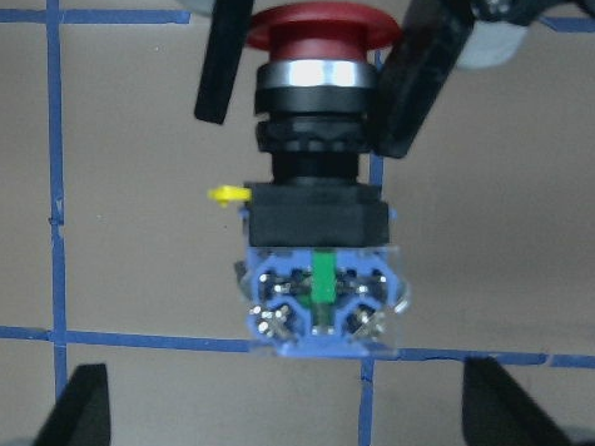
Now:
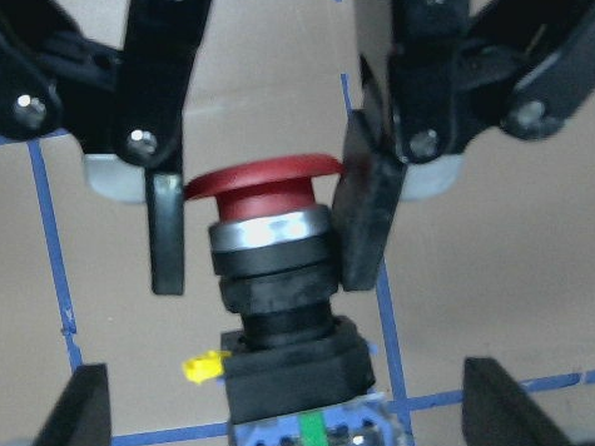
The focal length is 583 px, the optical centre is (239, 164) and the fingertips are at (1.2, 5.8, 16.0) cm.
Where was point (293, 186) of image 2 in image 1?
[351, 37]
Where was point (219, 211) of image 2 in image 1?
[271, 54]
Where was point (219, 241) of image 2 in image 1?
[268, 78]
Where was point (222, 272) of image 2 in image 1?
[264, 110]
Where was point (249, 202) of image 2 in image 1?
[305, 44]
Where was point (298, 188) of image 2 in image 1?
[355, 41]
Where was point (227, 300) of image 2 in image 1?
[263, 138]
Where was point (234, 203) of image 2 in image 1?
[290, 44]
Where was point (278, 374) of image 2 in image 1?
[302, 209]
